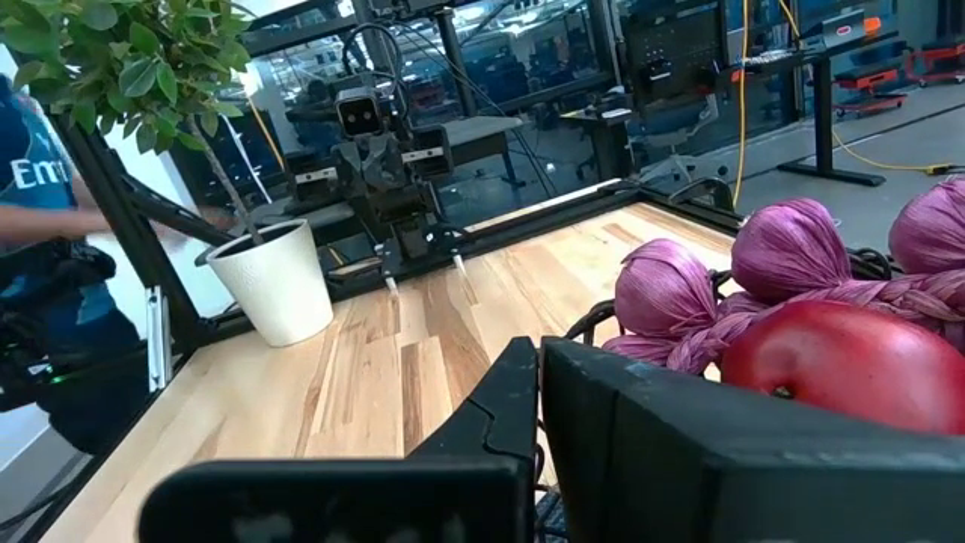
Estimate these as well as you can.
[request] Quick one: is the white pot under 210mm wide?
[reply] yes
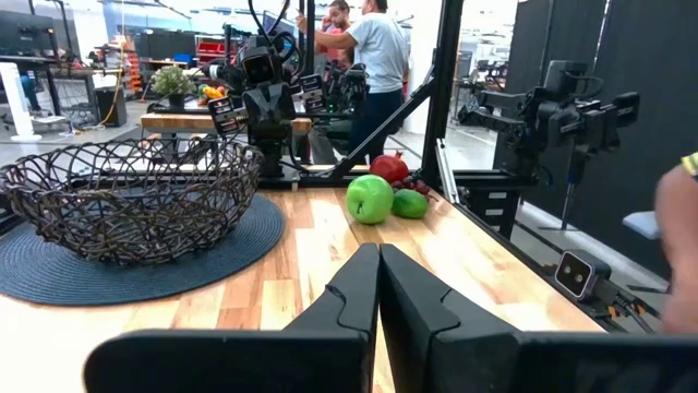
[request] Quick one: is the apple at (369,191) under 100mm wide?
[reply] yes
